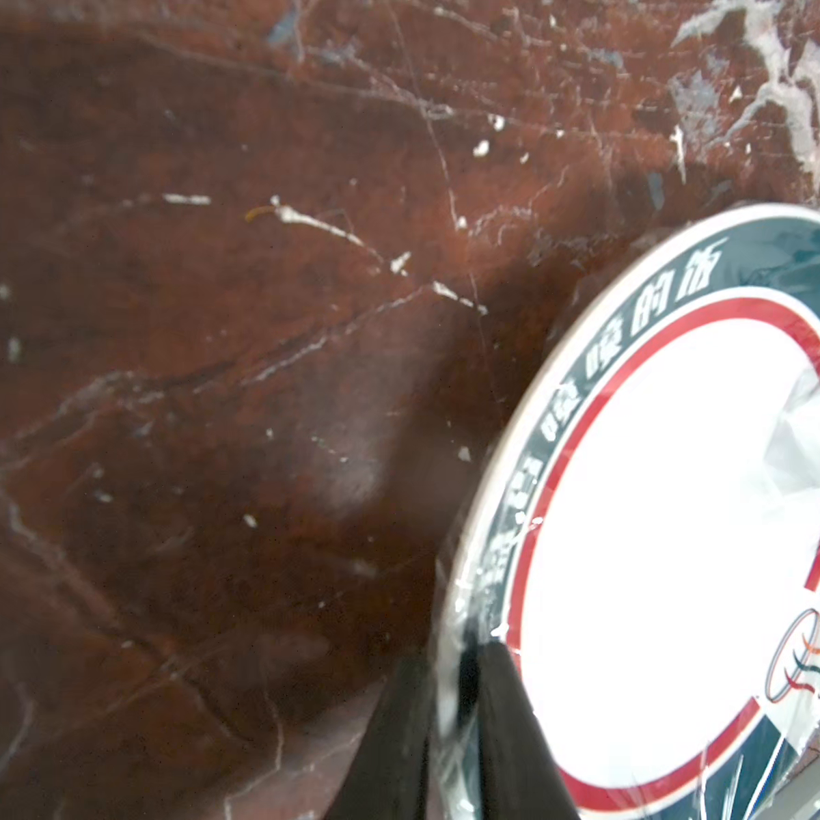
The lateral move that lines the hand up with the plastic wrap seen at (663,562) is 0.06 m right.
To be level with the plastic wrap seen at (663,562), the gripper must still advance 0.03 m.
